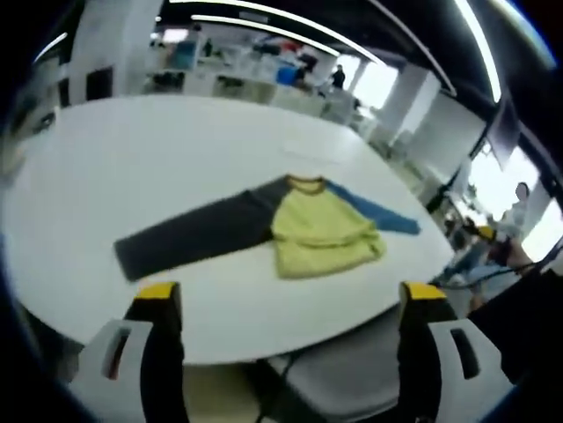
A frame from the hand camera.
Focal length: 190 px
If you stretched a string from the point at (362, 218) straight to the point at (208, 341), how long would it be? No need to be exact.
about 48 cm

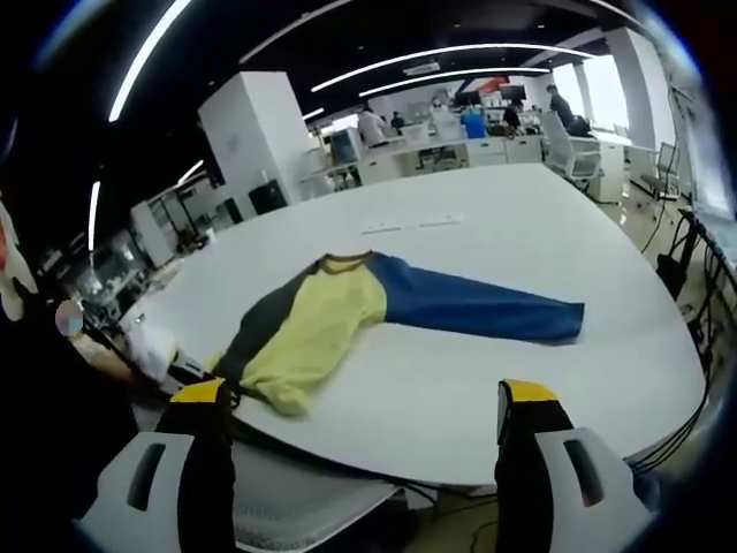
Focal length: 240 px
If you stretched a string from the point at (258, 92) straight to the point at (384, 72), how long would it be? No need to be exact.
about 391 cm

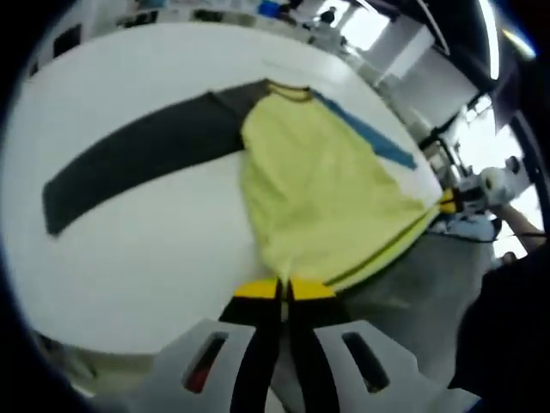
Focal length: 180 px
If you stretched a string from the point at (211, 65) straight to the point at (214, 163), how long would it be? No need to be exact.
about 30 cm

